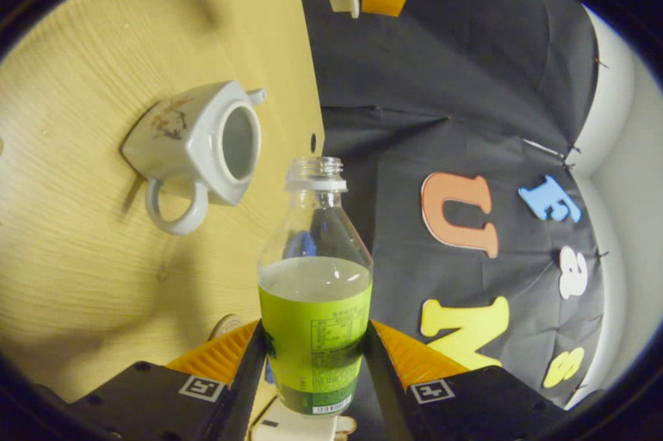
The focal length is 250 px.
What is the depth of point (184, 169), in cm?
8.5
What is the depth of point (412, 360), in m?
0.083
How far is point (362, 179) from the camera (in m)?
0.780
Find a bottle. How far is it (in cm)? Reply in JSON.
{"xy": [316, 262], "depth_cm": 10.3}
